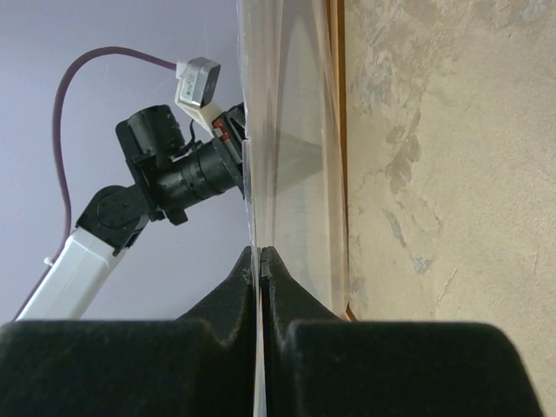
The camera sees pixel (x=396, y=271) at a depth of 12.4 in.
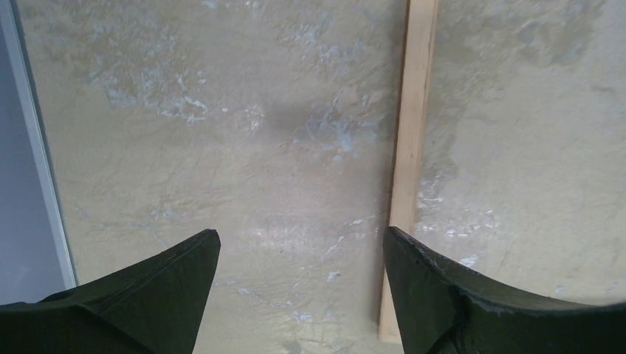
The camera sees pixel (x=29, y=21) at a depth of 8.4 in.
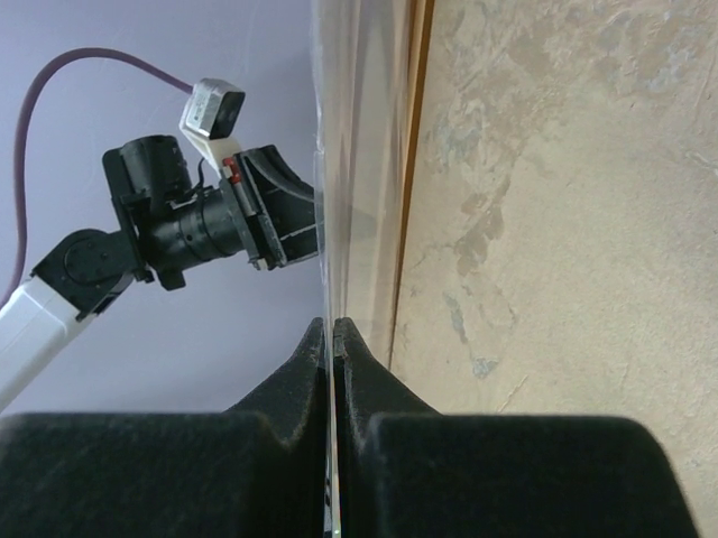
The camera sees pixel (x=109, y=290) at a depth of 16.1 in.
